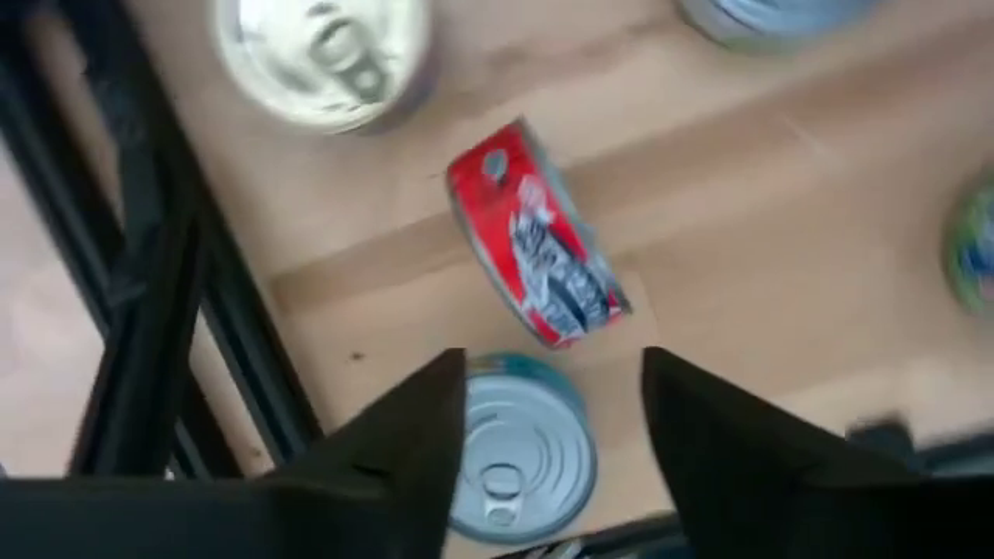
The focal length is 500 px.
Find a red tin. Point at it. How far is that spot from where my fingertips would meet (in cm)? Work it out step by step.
Where the fingertips would meet: pixel (547, 371), depth ≈ 11.0 cm
Red tin: pixel (536, 256), depth ≈ 16.7 cm
Forward = object depth - fingertip depth = 16.7 - 11.0 = 5.7 cm
Right of the fingertips ≈ 0.2 cm
Down from the fingertips ≈ -2.8 cm
Distance = sqrt(forward^2 + right^2 + down^2) = sqrt(5.7^2 + 0.2^2 + (-2.8)^2) = 6.4 cm
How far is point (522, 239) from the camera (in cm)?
16.7
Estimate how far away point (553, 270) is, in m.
0.168
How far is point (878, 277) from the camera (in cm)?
24.0
